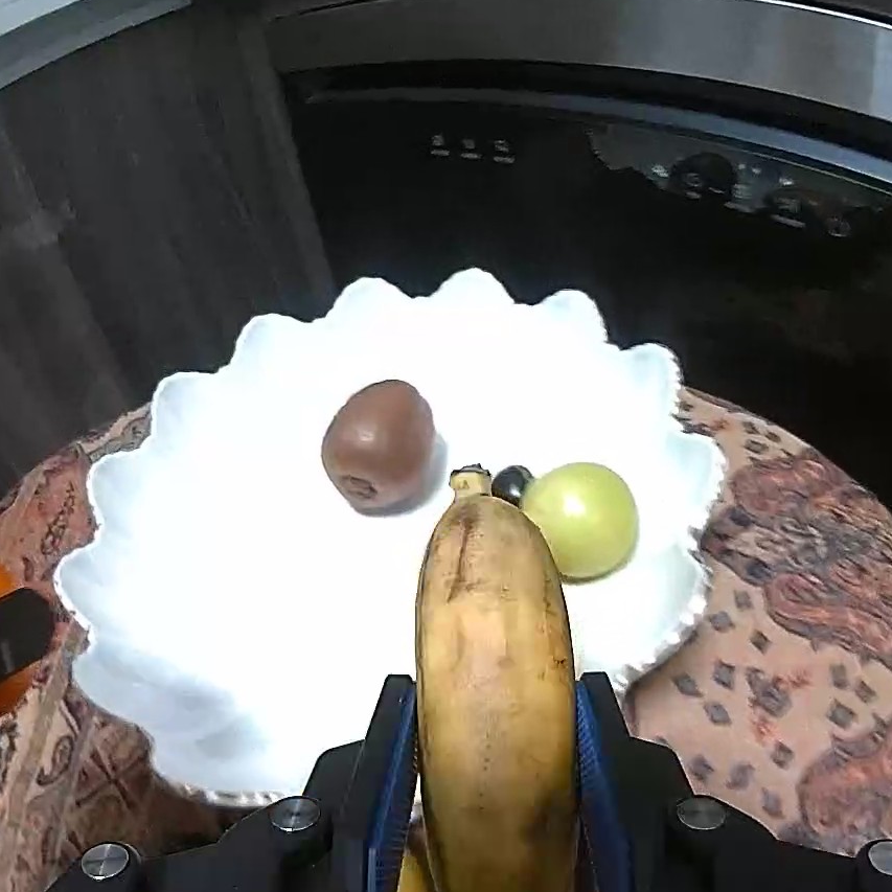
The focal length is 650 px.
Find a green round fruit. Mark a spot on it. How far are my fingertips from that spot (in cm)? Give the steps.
Where the fingertips would meet: at (497, 699), depth ≈ 12.9 cm
Green round fruit: at (582, 520), depth ≈ 24.9 cm
Ahead = object depth - fingertip depth = 24.9 - 12.9 = 12.0 cm
Right of the fingertips ≈ 3.4 cm
Down from the fingertips ≈ -3.7 cm
Straight-line distance = √(ahead² + right² + down²) = √(12.0² + 3.4² + (-3.7)²) = 13.0 cm
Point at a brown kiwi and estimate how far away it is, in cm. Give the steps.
Pixel: (379, 449)
Opposite edges: (328, 478), (435, 425)
Size in pixels = √((435 - 328)² + (478 - 425)²) = 119 px
Real size ≈ 5.5 cm
Depth = focal length · real size / size in pixels = 650 · 5.5 / 119 = 30.0 cm
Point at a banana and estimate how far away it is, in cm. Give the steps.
Pixel: (495, 712)
Opposite edges: (418, 716), (576, 715)
Size in pixels = √((576 - 418)² + (716 - 715)²) = 158 px
Real size ≈ 2.7 cm
Depth = focal length · real size / size in pixels = 650 · 2.7 / 158 = 11.1 cm
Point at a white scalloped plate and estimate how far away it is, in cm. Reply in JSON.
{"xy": [212, 596], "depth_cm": 29.3}
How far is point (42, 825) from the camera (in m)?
0.228
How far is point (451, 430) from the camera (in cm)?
33.8
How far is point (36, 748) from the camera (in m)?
0.255
